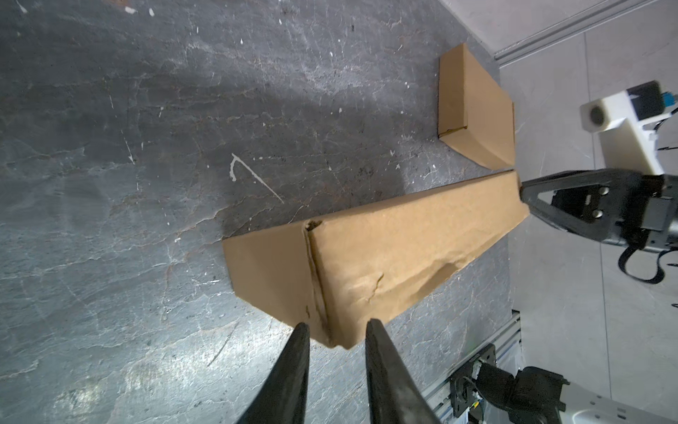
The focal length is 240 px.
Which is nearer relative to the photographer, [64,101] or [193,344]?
[64,101]

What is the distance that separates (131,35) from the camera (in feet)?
0.62

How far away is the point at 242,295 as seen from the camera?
210mm

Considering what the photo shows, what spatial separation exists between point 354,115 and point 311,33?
108mm

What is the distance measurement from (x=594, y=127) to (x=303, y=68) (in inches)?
12.87

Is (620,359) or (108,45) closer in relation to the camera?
(108,45)

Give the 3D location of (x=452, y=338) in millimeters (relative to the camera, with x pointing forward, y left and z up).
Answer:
(471, -227, -255)

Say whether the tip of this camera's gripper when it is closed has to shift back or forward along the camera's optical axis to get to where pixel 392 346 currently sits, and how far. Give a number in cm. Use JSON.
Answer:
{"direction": "back", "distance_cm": 1.7}

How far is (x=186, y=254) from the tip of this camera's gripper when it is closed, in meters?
0.17

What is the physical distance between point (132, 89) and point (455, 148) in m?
0.52

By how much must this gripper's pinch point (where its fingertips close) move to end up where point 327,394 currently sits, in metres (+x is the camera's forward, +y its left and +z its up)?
(0.190, 0.013, -0.166)

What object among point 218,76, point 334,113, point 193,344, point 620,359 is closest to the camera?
point 193,344

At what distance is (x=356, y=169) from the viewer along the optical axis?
0.33 metres

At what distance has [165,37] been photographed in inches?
8.02

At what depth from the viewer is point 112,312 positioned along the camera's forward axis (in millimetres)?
175

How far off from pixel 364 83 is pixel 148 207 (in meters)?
0.30

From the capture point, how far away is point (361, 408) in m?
0.32

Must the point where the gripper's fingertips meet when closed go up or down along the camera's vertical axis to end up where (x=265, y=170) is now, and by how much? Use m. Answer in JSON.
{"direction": "up", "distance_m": 0.081}

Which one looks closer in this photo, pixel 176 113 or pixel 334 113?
pixel 176 113

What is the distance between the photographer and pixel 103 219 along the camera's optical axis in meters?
0.17

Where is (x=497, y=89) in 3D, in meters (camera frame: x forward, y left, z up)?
(0.551, -0.370, 0.240)

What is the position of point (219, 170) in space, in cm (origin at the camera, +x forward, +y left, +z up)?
(22.4, 11.3, 2.7)

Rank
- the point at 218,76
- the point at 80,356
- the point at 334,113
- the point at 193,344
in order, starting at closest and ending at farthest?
the point at 80,356 < the point at 193,344 < the point at 218,76 < the point at 334,113

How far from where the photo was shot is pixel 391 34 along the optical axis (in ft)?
1.30

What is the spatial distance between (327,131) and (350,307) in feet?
0.77

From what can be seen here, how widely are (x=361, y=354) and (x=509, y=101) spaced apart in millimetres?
653

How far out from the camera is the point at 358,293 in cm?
11.5
